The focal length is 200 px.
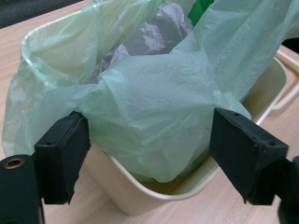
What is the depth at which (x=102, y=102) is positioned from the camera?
0.086m

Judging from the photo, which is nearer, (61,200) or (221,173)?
(61,200)

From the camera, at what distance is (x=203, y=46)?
11.2 cm

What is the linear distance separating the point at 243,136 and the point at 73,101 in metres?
0.070

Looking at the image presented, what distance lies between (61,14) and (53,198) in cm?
42.4

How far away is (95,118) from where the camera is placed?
90 millimetres

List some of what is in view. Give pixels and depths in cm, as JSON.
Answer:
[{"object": "green bag", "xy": [155, 107], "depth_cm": 8.9}]

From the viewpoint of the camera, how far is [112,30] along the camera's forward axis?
0.194 m

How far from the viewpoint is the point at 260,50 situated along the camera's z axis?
11.6 centimetres

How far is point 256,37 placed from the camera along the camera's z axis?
113 mm

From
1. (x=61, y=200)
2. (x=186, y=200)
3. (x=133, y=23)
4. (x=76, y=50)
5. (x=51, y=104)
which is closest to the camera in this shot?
(x=61, y=200)

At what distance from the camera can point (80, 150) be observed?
8.3 cm

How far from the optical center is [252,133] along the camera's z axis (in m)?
0.074

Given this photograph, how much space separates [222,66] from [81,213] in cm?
19.8

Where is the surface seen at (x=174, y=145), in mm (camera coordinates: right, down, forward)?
(12, 16, 101)

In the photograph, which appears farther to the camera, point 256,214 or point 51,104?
point 256,214

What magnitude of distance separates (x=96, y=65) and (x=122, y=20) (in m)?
0.053

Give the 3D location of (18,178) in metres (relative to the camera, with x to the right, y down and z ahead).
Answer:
(-0.037, 0.019, 0.055)
